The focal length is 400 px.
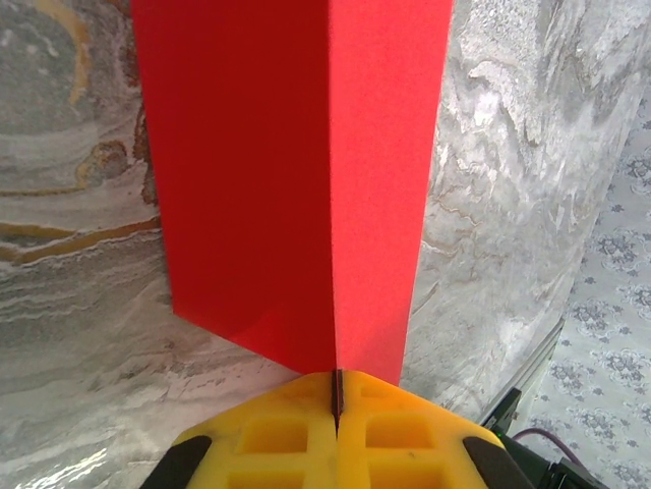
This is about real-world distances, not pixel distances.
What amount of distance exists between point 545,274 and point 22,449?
428 mm

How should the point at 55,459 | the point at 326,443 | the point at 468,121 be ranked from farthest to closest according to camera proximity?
the point at 468,121 → the point at 55,459 → the point at 326,443

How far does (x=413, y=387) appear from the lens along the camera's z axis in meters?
0.228

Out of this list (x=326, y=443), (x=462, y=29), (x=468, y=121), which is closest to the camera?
(x=326, y=443)

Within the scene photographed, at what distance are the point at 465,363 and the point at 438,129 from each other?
0.199m

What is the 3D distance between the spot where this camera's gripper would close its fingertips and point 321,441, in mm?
32

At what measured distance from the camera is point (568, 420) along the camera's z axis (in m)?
0.673

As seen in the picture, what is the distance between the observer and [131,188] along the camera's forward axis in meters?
0.077

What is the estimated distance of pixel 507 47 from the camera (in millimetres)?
173

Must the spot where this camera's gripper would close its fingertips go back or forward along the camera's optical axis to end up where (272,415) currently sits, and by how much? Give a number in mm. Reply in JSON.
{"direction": "back", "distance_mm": 23}

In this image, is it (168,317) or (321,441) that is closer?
(321,441)

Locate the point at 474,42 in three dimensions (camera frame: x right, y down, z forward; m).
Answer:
(0.055, -0.078, 0.152)

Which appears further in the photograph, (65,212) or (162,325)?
(162,325)

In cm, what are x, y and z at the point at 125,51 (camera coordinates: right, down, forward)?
(-3.5, -3.3, 6.8)

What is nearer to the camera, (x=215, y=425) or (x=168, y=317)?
(x=215, y=425)

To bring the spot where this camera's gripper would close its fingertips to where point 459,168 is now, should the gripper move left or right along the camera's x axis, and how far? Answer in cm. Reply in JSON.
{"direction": "right", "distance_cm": 5.6}

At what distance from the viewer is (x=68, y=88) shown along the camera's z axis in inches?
2.52

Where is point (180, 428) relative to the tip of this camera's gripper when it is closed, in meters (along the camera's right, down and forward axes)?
(-0.042, 0.014, 0.014)

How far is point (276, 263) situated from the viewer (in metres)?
0.072

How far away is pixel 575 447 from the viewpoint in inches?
26.59

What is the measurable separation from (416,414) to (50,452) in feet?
0.248

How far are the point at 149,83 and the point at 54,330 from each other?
49 mm

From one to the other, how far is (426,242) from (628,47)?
0.319 meters

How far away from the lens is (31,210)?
2.59 inches

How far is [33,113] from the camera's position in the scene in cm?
6.2

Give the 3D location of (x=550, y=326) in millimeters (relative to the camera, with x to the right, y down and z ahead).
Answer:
(307, 113, 551)

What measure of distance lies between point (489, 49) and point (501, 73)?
21mm
